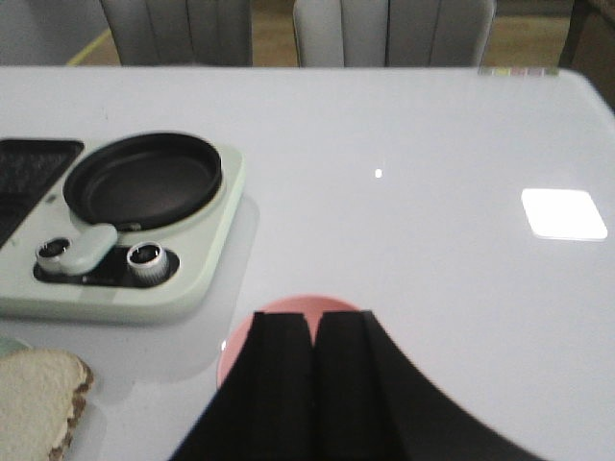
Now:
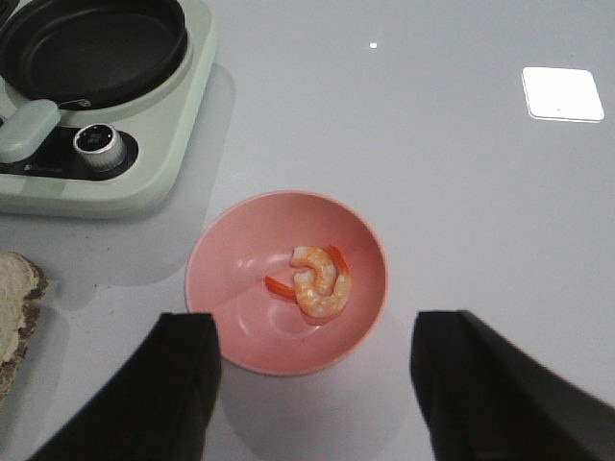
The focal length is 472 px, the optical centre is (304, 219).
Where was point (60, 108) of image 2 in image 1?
[117, 230]
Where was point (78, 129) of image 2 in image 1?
[130, 247]
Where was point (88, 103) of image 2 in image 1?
[139, 226]
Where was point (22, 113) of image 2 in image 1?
[86, 235]
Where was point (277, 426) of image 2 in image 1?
out of view
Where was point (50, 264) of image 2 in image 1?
[94, 364]
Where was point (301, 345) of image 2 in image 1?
hidden
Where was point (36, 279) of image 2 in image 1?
[85, 375]
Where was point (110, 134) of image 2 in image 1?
[157, 251]
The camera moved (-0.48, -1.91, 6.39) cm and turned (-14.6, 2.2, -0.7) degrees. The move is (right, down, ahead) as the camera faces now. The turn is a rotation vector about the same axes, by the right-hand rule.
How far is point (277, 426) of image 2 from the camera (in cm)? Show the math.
In image 1: out of view, so can't triangulate
Estimated depth ≈ 31.6 cm
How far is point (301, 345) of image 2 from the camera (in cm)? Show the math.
In image 1: hidden, so can't triangulate
Estimated depth ≈ 33.4 cm
